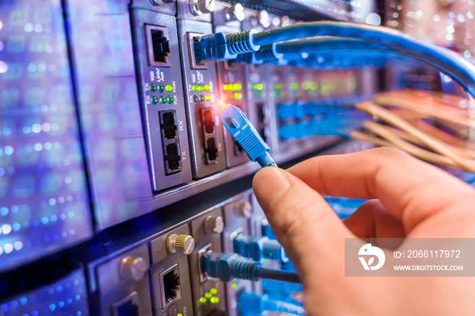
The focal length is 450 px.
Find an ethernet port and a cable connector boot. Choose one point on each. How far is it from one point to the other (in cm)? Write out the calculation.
Ethernet port: at (169, 286), depth ≈ 18.5 cm
Cable connector boot: at (224, 45), depth ≈ 18.6 cm
Offset in the image plane ≈ 10.2 cm
Depth offset = 18.6 - 18.5 = 0.1 cm
Straight-line distance = √(offset in the image plane² + depth offset²) = √(10.2² + 0.1²) = 10.2 cm
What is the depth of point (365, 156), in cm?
16.3
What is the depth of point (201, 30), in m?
0.198
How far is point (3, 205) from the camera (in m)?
0.141
